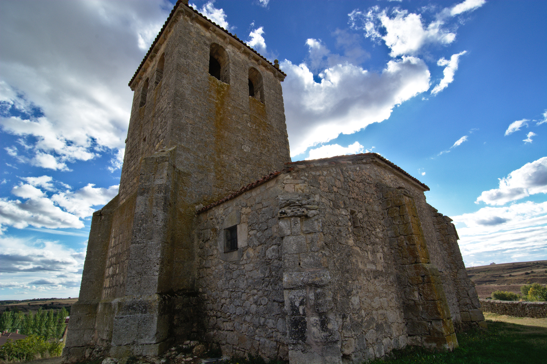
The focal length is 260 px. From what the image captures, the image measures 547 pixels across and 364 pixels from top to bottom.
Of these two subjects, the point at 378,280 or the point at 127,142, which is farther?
the point at 127,142

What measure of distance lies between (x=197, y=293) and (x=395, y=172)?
6773mm

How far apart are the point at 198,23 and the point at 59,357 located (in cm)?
1306

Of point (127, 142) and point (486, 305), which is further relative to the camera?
point (486, 305)

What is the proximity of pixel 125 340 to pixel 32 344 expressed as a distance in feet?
27.5

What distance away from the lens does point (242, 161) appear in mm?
9227

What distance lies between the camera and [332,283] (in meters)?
4.69

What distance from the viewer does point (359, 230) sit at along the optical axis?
232 inches

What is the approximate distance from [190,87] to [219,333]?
7.42 meters

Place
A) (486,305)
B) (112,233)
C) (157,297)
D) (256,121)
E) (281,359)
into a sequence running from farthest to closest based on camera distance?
(486,305) → (256,121) → (112,233) → (157,297) → (281,359)

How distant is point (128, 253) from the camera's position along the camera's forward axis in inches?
277

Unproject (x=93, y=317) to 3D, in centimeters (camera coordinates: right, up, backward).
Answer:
(-526, -395, -767)

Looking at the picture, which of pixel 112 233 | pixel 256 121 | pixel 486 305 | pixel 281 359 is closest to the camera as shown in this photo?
pixel 281 359

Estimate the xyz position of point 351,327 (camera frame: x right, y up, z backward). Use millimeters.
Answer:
(1389, -2596, -4676)

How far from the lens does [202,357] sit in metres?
5.57

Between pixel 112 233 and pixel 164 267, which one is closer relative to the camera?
pixel 164 267

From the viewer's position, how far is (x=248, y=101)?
34.7 ft

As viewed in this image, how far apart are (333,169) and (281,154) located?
5.00 metres

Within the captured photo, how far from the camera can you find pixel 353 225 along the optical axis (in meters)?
5.86

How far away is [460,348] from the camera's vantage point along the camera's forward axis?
5.71 metres

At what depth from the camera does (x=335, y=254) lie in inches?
197

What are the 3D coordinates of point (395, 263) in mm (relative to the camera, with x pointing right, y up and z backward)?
(2969, -1985, -6418)

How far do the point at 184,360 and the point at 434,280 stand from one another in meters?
5.60
